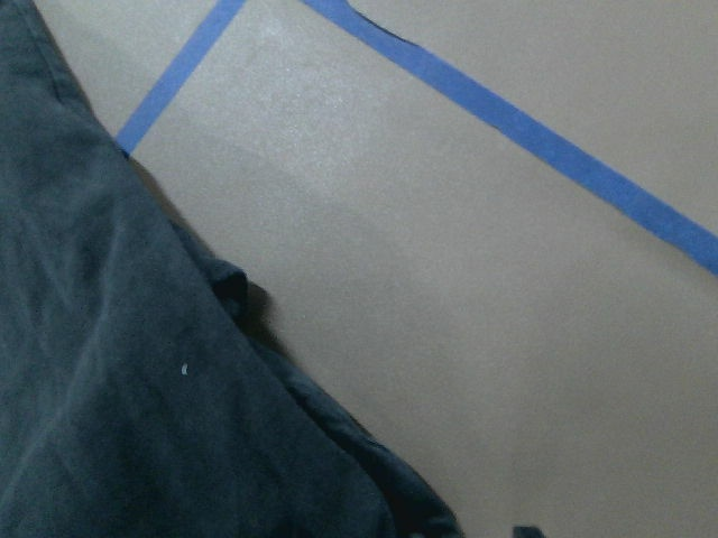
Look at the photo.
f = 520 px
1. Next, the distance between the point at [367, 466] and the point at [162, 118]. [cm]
14.7
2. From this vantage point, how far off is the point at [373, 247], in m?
0.174
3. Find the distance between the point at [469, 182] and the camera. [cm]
17.1
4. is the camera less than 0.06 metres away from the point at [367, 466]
no
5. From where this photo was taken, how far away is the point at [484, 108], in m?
0.173
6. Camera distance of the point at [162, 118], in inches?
7.8
